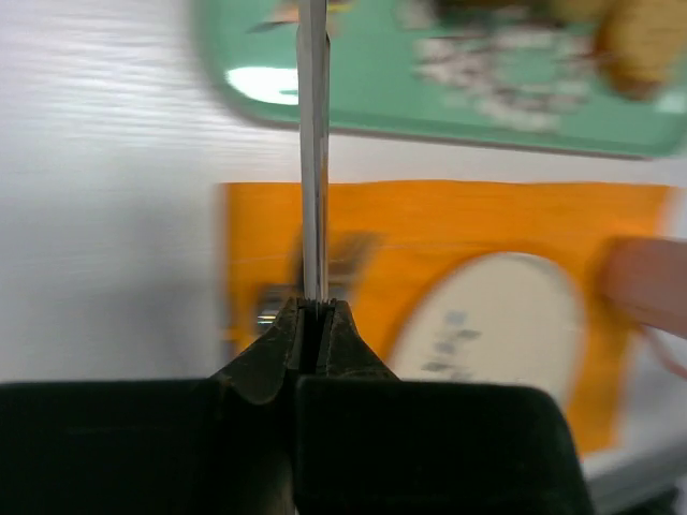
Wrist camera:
Q1. If grasping right here misses the tan slice at pixel (640, 43), should the retry be further to the right or left in the camera view?
A1. right

Q2. Taking min over x of the image's centre point and the tan slice at pixel (640, 43), which would be picked, the object or the centre?
A2. the centre

